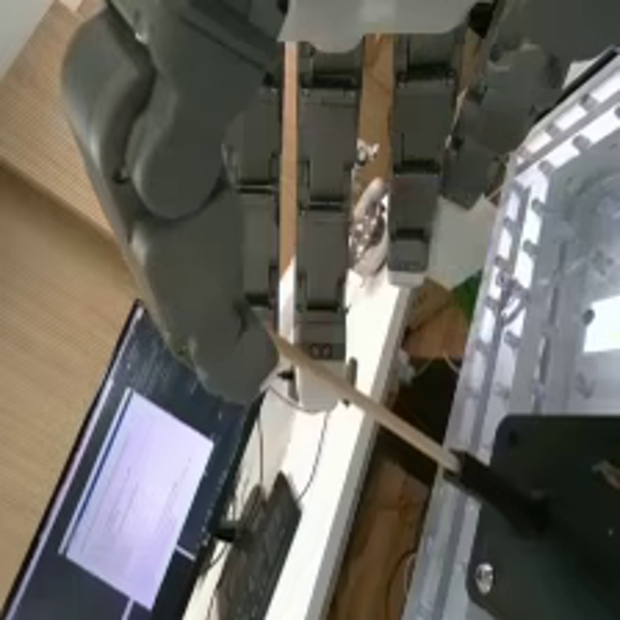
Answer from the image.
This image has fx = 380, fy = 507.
### If I'm looking through this camera, how far away is the spot at (x=109, y=305) in metres? No need to be exact. Leave out the unit.
2.4

### Compared with the spot at (x=505, y=411), is the spot at (x=289, y=186) closer to the camera? Return a boolean.
false

### How far back from the lens is the spot at (x=48, y=59) in metres? No need to be exact. Leave out the unit.
2.3

